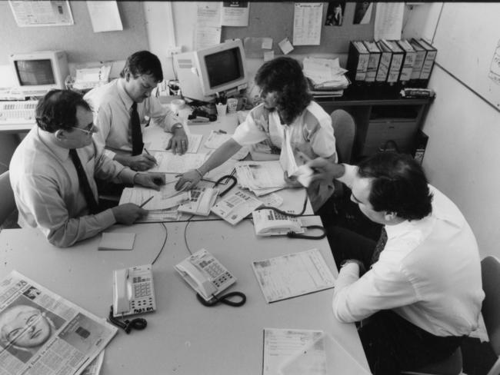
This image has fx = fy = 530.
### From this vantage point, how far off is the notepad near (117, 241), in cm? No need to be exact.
197 centimeters.

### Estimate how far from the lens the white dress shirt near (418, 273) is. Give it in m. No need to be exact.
1.59 meters.

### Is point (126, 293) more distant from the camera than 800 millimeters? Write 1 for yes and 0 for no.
1

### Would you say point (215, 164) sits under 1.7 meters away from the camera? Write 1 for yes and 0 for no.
0

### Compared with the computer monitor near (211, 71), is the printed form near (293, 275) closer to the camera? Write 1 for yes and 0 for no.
1

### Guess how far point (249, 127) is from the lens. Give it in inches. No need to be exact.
94 inches.

